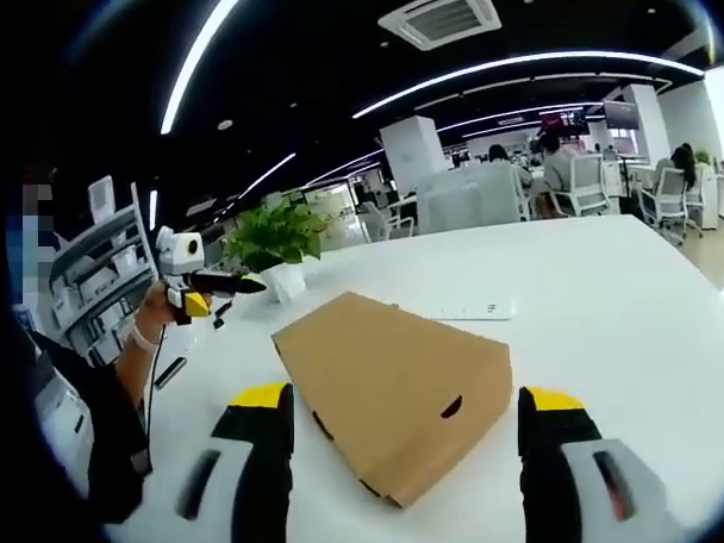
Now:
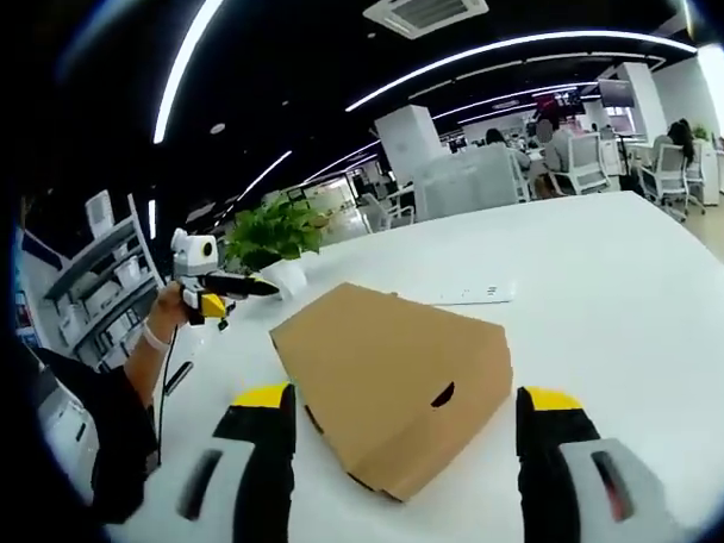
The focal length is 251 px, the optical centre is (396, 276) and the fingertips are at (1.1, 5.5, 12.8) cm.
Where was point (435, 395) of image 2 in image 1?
[444, 406]
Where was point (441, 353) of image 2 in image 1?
[447, 368]
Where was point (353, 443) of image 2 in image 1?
[364, 451]
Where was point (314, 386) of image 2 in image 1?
[320, 392]
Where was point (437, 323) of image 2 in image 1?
[442, 339]
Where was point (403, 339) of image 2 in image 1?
[410, 352]
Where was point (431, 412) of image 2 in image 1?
[440, 422]
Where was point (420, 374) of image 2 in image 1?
[427, 388]
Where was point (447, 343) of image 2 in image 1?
[454, 358]
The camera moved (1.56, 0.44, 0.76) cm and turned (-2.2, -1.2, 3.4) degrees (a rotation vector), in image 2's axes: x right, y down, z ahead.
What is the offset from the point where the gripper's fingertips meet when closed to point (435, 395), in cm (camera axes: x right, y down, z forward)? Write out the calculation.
Same point in image 1: (444, 406)
Lens distortion: too large to triangulate
Depth ≈ 15.1 cm
Right of the camera ≈ 2.5 cm
Down from the camera ≈ 7.8 cm
Offset = (right, down, depth) - fingertips = (2.5, 7.8, 15.1) - (1.1, 5.5, 12.8) = (1.4, 2.3, 2.3) cm
Between the fingers? no
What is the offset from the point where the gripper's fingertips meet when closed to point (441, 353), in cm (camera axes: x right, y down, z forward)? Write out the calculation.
Same point in image 1: (447, 368)
Lens distortion: too large to triangulate
Depth ≈ 18.7 cm
Right of the camera ≈ 3.4 cm
Down from the camera ≈ 6.0 cm
Offset = (right, down, depth) - fingertips = (3.4, 6.0, 18.7) - (1.1, 5.5, 12.8) = (2.3, 0.5, 5.9) cm
Between the fingers? no
